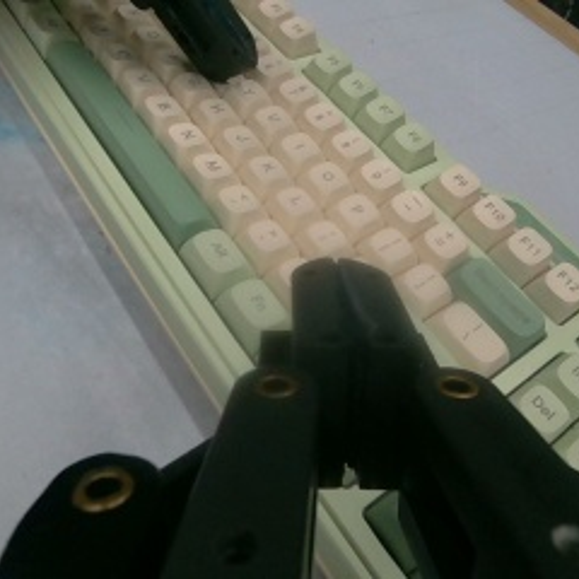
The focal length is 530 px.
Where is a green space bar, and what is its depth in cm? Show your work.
Pixel: (172, 201)
Edges: (107, 153), (143, 129)
Span in pixels = √((143 − 107)² + (153 − 129)²) = 43 px
True span ≈ 1.6 cm
Distance from the camera = focal length × true span / span in pixels = 530 × 1.6 / 43 = 19.7 cm
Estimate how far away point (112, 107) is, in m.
0.205
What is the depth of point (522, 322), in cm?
17.8
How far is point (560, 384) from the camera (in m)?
0.167
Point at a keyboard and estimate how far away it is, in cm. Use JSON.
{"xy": [271, 170], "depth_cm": 20.1}
